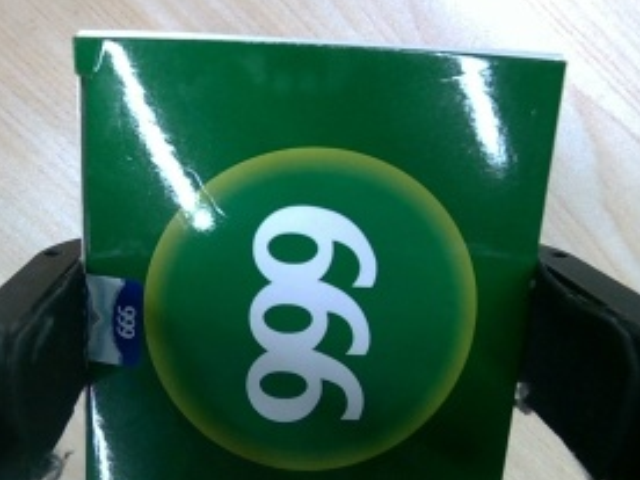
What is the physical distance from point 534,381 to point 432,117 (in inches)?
1.89

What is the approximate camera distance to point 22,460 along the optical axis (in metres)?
0.063

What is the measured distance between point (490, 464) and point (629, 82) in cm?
12.9

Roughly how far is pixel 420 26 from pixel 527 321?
9.9 centimetres

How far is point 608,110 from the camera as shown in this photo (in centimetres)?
16.7

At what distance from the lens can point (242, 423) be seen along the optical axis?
0.286ft

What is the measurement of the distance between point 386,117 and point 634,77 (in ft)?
0.406

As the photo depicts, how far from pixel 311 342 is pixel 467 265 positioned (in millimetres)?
28

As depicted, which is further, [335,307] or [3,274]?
[3,274]

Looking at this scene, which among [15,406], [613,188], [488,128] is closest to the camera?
[15,406]

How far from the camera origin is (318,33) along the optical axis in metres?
0.149

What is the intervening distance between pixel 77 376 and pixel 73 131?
0.092m

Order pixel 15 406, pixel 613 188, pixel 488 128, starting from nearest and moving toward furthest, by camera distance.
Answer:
pixel 15 406, pixel 488 128, pixel 613 188

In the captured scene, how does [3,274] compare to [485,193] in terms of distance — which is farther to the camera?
[3,274]

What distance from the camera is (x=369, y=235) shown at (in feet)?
0.273

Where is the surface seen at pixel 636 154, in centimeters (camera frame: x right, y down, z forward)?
(9.7, -2.7, 17.1)

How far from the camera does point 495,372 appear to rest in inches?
3.60

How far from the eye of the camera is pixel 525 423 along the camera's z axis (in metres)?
0.187

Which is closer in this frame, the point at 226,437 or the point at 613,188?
the point at 226,437

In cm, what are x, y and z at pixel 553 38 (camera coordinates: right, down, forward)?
(6.9, -6.0, 15.9)

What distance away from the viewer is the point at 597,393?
0.255ft

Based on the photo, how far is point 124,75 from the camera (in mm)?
74

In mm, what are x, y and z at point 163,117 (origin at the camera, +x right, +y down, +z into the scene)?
(-25, -19, 76)
